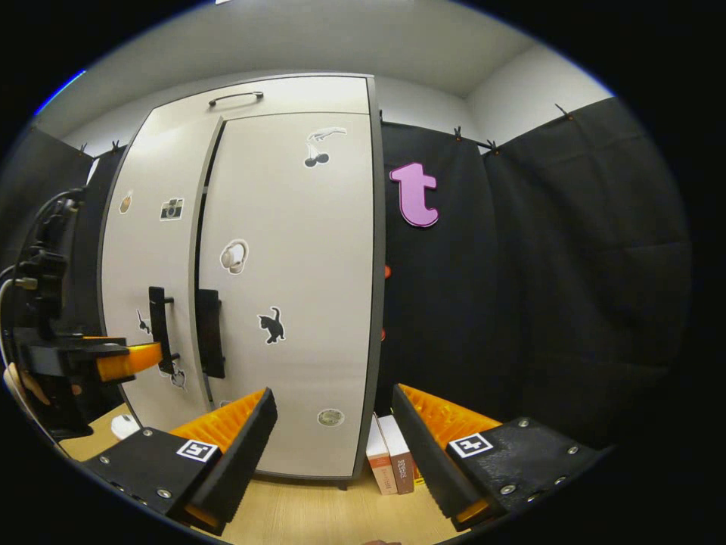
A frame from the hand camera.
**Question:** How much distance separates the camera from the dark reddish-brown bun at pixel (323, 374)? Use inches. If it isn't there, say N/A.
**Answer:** N/A

